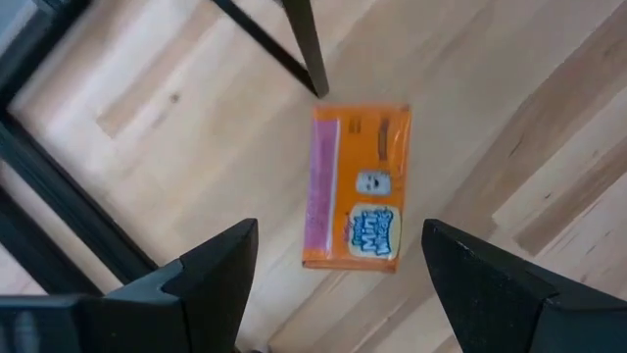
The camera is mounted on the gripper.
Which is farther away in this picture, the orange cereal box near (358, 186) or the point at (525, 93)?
point at (525, 93)
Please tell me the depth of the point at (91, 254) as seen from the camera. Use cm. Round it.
27
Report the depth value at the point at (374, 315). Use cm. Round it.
25
